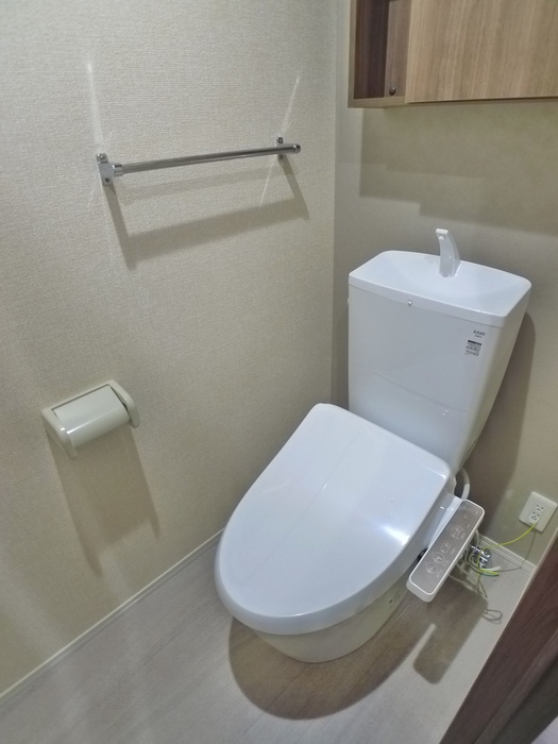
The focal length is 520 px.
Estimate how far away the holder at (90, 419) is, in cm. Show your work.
Opposite edges: (51, 437), (132, 399)
Physical size ≈ 18.3 cm
Size in pixels = √((132 − 51)² + (437 − 399)²) = 89 px
Distance from the camera = focal length × physical size / size in pixels = 520 × 18.3 / 89 = 106.9 cm
